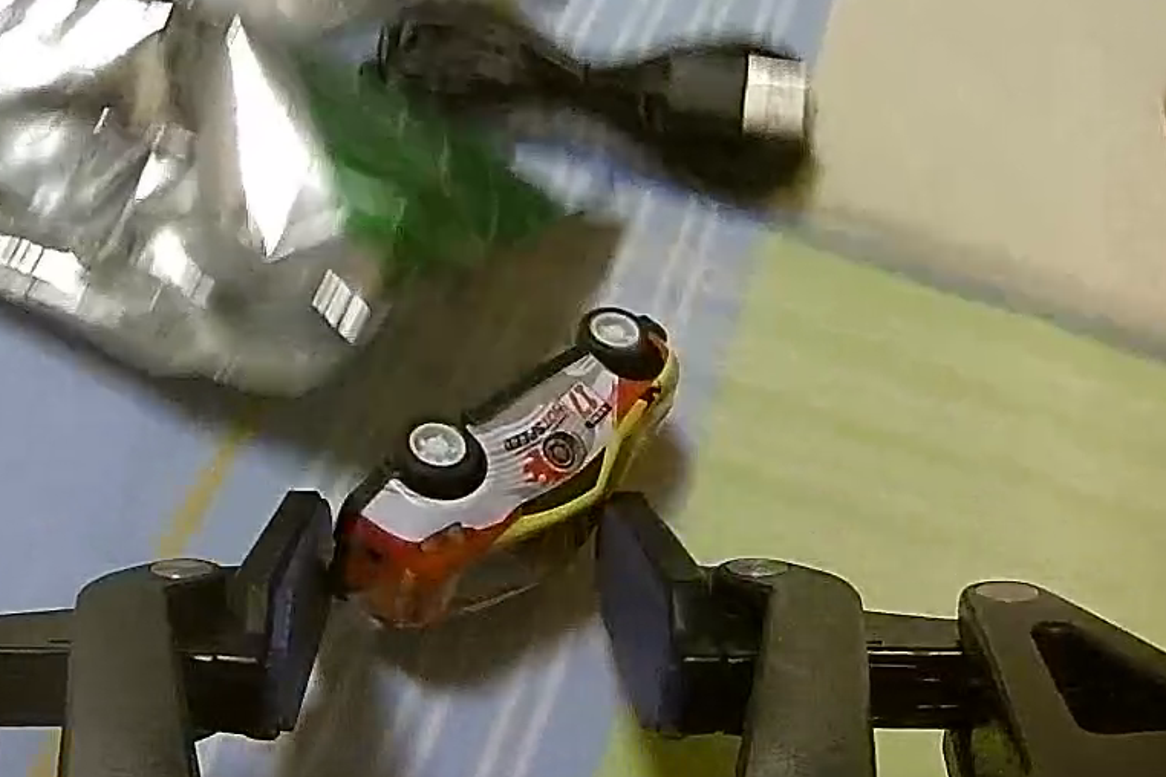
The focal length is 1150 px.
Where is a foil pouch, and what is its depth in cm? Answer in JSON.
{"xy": [113, 158], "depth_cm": 19.3}
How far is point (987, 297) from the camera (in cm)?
21.8
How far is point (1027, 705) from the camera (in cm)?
6.9
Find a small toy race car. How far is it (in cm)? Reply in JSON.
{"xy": [487, 502], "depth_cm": 13.2}
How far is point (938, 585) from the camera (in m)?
0.177
